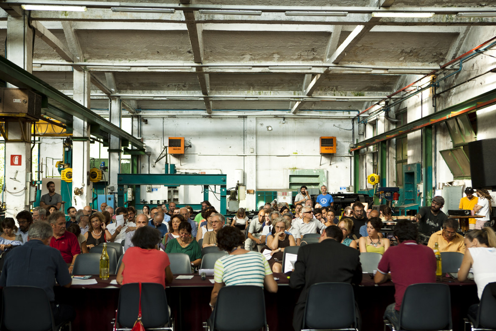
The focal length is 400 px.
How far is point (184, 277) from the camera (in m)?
4.000
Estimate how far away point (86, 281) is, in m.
3.759
